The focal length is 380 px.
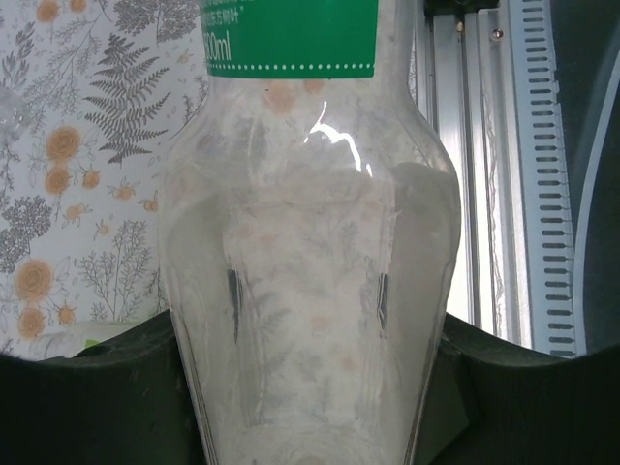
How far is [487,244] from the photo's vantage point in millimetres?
329

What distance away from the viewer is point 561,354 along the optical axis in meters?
0.305

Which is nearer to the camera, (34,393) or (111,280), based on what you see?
(34,393)

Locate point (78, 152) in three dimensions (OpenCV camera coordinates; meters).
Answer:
(-0.243, -0.086, 0.402)

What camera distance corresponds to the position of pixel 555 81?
0.349 metres

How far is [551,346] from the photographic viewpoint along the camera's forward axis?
1.006 ft

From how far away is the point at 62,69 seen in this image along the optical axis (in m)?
0.426

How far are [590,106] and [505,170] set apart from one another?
9.8cm

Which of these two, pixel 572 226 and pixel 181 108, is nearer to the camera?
pixel 572 226

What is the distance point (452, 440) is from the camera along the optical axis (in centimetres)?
6.9

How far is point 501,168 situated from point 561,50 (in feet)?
0.430

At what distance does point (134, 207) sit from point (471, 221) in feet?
1.060

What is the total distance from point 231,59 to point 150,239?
1.118ft

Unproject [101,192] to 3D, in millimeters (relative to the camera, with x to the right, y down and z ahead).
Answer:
(-212, -42, 389)

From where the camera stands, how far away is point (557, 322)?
12.19 inches

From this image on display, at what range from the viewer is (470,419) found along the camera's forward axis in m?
0.059

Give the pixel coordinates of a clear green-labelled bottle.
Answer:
[308, 291]

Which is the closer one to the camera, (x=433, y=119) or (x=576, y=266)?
(x=576, y=266)
